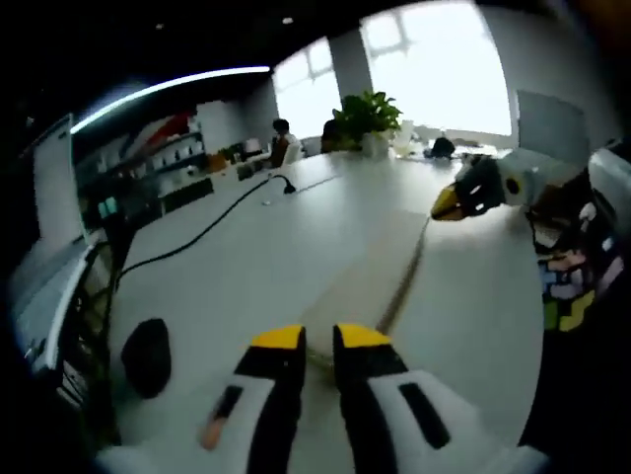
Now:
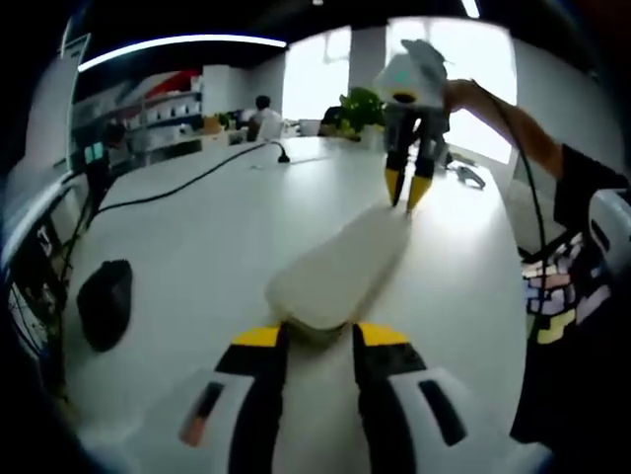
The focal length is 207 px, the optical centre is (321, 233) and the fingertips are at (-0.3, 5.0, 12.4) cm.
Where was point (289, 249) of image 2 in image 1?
[314, 280]
